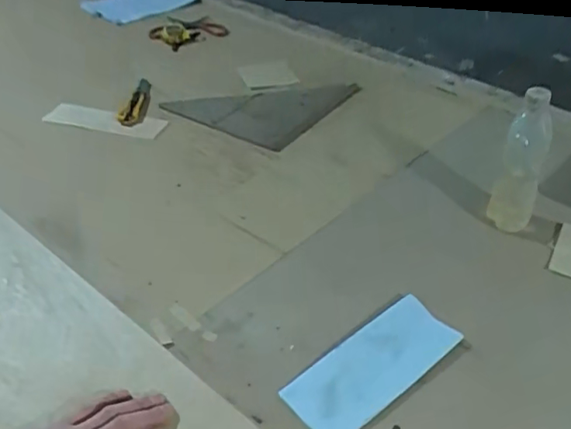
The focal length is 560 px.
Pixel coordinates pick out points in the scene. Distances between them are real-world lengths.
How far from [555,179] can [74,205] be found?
859 millimetres

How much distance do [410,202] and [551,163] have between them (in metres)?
0.429

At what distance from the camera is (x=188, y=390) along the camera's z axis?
0.629 m

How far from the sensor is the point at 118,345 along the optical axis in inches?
27.79

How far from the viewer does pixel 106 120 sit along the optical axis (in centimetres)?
164.1

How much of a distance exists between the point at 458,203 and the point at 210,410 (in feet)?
3.329

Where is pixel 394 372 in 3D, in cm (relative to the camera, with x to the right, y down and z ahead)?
(13.4, 19.4, 69.4)

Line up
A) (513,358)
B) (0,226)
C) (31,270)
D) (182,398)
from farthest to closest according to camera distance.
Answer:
(0,226) → (31,270) → (513,358) → (182,398)

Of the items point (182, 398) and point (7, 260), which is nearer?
point (182, 398)

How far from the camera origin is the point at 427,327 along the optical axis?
0.735 metres

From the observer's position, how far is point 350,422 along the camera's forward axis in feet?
2.122

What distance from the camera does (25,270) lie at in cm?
82.8

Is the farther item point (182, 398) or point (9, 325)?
point (9, 325)

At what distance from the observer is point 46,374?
664 millimetres

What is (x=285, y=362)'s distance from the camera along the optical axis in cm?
73.0

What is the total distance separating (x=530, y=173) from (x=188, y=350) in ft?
1.764

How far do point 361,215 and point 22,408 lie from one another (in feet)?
2.407

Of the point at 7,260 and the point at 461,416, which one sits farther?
the point at 7,260

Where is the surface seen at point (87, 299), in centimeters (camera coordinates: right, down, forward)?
(-26.9, 11.5, 76.5)

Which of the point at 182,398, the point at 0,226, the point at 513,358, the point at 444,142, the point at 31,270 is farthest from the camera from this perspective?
the point at 444,142

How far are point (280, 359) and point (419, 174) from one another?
0.719 m

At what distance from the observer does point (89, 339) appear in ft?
2.323

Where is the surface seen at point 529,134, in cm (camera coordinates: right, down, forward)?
(33.5, -11.0, 77.4)
